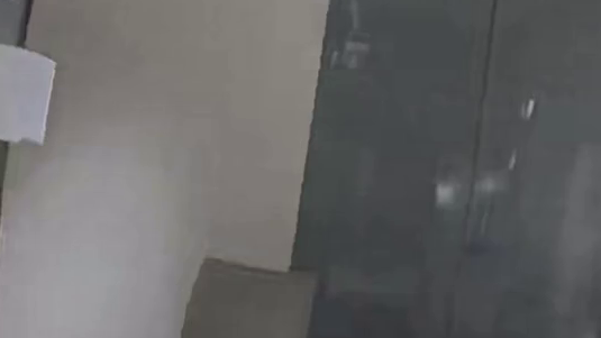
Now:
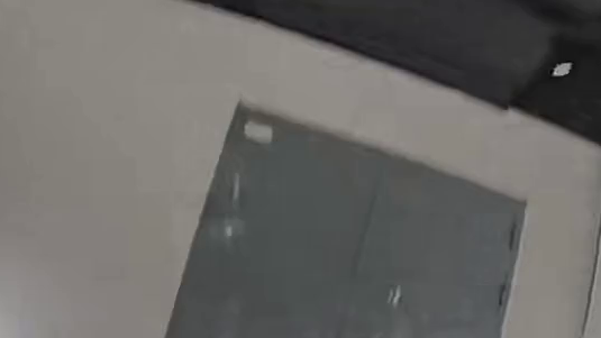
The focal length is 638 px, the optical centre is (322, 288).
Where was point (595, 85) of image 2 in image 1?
out of view
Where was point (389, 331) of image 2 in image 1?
[529, 128]
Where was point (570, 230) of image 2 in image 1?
out of view
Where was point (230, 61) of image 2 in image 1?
out of view
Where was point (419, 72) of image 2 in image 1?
out of view
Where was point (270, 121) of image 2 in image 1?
out of view
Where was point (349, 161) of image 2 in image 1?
out of view
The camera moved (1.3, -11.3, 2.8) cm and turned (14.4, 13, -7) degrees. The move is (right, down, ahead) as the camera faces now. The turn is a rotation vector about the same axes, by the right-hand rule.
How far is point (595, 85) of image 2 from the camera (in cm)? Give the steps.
In image 1: out of view, so can't triangulate
Depth by eye ≈ 321.7 cm
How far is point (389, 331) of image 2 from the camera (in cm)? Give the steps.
In image 1: (529, 128)
Lens distortion: too large to triangulate
Depth by eye ≈ 279.4 cm
